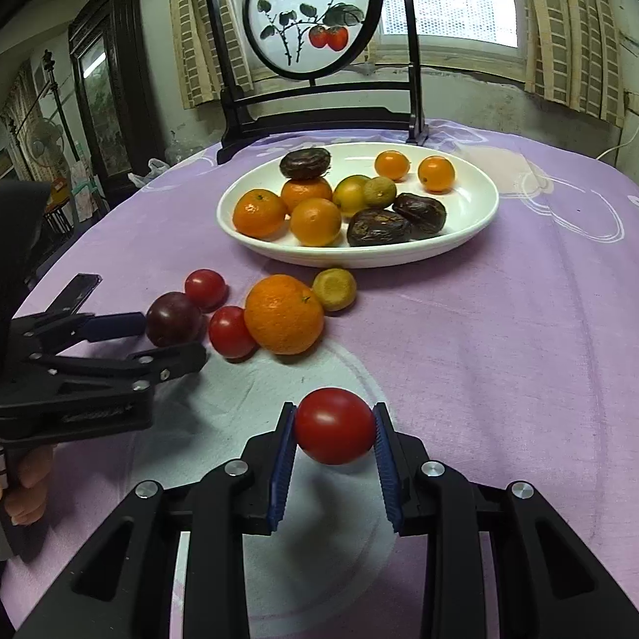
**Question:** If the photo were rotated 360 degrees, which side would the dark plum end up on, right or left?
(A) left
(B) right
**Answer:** (A)

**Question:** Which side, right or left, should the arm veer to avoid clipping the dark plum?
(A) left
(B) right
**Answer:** (B)

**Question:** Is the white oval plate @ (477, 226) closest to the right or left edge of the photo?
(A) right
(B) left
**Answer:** (A)

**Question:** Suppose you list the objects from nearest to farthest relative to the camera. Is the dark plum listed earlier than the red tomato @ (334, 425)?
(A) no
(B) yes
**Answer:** (A)

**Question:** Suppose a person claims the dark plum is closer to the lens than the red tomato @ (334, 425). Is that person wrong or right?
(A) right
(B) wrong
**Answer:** (B)

